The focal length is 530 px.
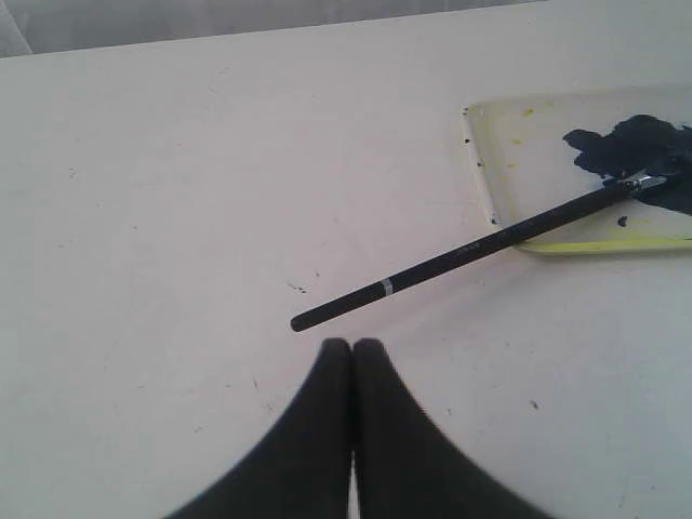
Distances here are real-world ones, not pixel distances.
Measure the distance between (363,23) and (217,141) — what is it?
1.038ft

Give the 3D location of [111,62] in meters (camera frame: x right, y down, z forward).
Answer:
(-0.283, -0.211, 0.655)

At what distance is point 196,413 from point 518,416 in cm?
15.3

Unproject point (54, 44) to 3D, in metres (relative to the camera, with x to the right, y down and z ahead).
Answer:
(-0.399, -0.262, 0.741)

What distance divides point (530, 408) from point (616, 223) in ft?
0.50

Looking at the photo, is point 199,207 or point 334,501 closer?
point 334,501

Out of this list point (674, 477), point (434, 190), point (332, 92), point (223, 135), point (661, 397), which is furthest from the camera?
point (332, 92)

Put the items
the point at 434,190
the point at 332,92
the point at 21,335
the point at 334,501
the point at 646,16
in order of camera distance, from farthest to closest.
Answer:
the point at 646,16
the point at 332,92
the point at 434,190
the point at 21,335
the point at 334,501

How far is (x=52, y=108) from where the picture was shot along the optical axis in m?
0.56

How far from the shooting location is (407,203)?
1.226 feet

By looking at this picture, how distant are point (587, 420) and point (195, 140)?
37.8 centimetres

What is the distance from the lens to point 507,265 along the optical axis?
32.1 centimetres

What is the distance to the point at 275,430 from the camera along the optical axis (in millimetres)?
81

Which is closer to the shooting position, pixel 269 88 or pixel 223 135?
pixel 223 135

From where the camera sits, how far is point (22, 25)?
28.36 inches

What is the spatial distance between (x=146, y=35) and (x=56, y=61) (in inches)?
4.80

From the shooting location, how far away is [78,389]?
0.914 ft

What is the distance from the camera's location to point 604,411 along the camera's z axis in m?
0.25

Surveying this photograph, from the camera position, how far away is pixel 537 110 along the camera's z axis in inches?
18.17

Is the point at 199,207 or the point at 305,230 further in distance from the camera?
the point at 199,207

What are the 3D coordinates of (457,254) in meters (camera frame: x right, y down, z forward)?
(0.064, 0.011, 0.300)

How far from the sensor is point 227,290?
324 millimetres

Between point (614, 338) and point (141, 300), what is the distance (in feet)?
0.88
